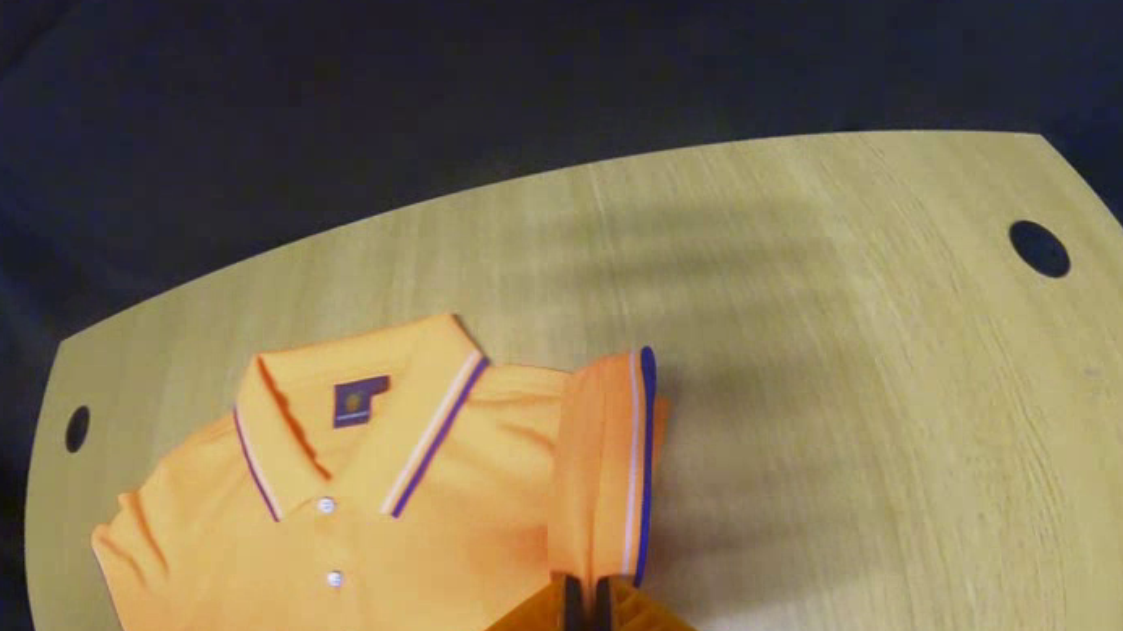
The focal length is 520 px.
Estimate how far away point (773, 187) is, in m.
0.32
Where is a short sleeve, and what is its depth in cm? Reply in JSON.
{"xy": [584, 550], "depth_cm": 14.7}
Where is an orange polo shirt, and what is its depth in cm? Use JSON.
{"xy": [412, 477], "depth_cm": 25.3}
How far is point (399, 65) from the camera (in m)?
0.23
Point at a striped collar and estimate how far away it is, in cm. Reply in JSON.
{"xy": [425, 356], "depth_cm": 28.1}
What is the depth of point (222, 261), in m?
0.38
